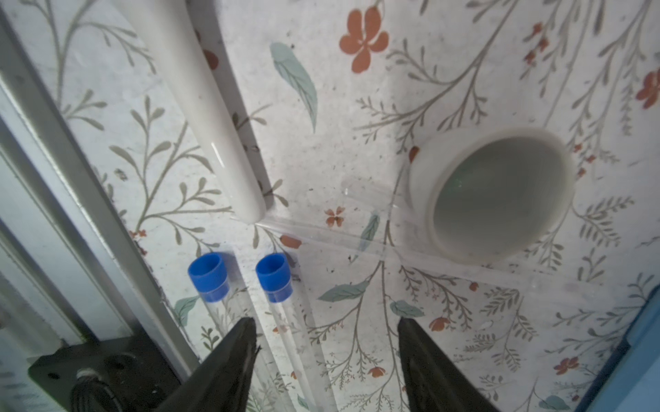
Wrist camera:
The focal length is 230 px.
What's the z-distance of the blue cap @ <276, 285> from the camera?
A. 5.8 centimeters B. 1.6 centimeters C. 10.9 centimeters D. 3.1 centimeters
C.
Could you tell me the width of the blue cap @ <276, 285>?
1.4 centimeters.
